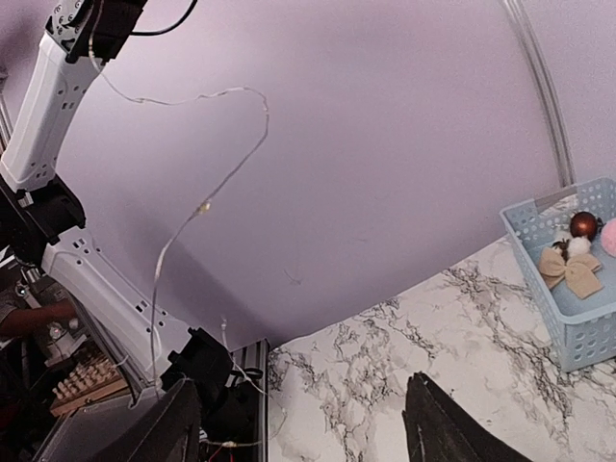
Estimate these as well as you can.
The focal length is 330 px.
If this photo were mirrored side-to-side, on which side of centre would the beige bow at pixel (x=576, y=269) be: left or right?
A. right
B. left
B
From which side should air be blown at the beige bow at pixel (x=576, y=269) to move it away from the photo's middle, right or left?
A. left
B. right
A
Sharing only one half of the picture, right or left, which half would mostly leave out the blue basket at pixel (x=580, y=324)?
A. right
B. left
B
